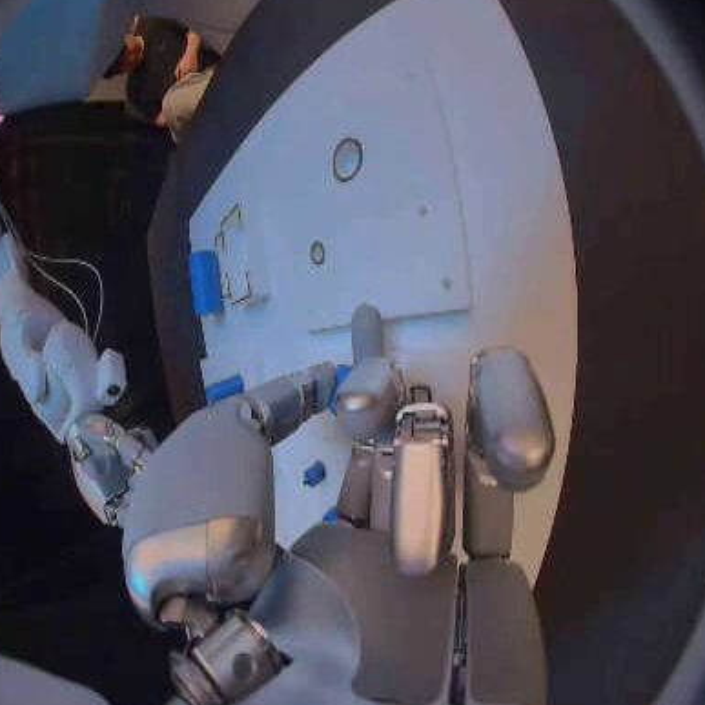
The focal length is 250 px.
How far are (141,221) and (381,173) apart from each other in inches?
52.40

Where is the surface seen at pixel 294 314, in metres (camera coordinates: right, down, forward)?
(-0.045, -0.024, 0.188)

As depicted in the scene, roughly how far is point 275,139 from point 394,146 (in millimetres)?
114

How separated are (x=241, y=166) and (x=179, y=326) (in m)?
0.306

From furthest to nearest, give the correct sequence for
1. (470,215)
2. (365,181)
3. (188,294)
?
(188,294), (365,181), (470,215)

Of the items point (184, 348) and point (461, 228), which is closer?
point (461, 228)

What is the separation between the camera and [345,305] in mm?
152

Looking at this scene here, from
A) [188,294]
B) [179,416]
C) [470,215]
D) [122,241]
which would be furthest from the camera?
[122,241]

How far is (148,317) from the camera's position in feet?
1.876

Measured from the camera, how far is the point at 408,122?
0.370ft

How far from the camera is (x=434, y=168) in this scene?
4.33 inches

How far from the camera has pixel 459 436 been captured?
122 mm

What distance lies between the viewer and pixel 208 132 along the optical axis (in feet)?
0.817

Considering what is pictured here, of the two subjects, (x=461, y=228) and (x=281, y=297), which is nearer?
(x=461, y=228)

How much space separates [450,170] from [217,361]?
0.287m

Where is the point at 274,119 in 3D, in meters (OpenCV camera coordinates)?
(-0.062, -0.163, 0.173)

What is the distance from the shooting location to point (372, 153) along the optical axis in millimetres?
127

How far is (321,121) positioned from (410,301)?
11.9cm

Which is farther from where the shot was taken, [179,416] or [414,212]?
[179,416]

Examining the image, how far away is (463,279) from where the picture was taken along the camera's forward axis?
11.1cm

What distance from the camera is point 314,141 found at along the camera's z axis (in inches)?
5.90

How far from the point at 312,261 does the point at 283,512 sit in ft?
0.748

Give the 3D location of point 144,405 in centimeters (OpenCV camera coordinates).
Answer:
(-58.8, 10.8, 53.8)
